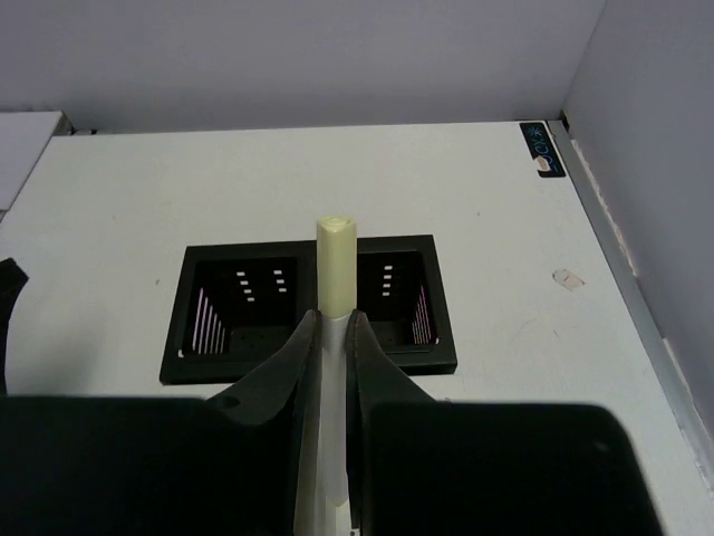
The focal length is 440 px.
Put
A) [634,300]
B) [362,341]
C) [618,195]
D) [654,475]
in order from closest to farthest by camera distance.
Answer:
[362,341] < [654,475] < [634,300] < [618,195]

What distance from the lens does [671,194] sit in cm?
43.6

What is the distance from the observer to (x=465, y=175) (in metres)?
0.556

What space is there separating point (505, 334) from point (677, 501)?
0.610 feet

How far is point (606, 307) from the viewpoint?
0.448 m

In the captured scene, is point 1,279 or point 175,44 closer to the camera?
point 1,279

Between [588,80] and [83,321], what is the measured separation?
2.225 feet

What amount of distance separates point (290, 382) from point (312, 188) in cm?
47.9

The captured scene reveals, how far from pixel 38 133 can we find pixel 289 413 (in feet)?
2.361

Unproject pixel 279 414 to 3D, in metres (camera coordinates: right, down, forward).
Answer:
(-0.012, 0.021, 0.065)

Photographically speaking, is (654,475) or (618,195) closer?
(654,475)

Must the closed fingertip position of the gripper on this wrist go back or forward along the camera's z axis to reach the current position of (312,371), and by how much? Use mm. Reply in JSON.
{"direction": "back", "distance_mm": 56}

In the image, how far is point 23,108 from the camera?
62.4cm

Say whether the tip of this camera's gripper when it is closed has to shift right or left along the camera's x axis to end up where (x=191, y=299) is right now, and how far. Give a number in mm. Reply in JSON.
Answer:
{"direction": "left", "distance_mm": 110}

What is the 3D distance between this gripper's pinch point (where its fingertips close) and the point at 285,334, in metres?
0.275

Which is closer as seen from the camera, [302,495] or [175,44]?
[302,495]

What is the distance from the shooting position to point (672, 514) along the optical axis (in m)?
0.343

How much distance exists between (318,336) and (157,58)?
59.5cm

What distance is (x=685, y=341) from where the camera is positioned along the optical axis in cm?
42.3

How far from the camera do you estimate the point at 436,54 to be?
1.899 ft

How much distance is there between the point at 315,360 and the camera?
101mm

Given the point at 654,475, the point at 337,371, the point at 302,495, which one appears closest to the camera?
the point at 302,495

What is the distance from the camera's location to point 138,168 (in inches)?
22.41

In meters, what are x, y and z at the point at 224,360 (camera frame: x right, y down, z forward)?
(-0.084, 0.054, 0.277)

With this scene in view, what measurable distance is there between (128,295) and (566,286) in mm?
463

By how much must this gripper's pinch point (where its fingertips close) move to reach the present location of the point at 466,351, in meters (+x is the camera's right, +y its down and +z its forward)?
(0.112, 0.057, 0.272)

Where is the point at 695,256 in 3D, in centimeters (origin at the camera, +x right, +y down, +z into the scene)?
(32.0, -1.7, 40.8)
